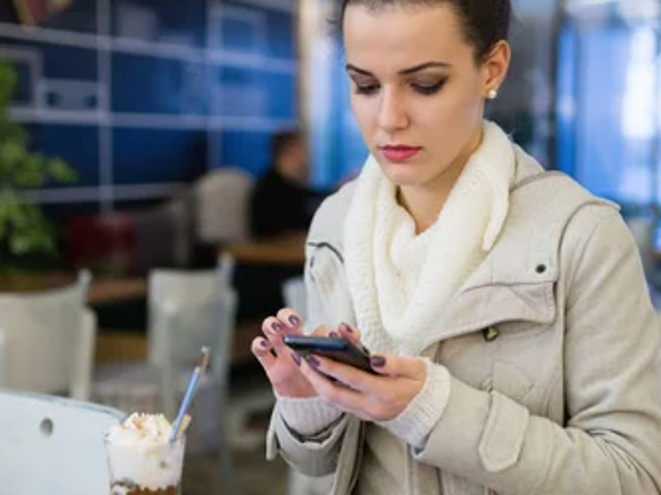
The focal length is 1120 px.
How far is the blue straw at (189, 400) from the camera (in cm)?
128.2
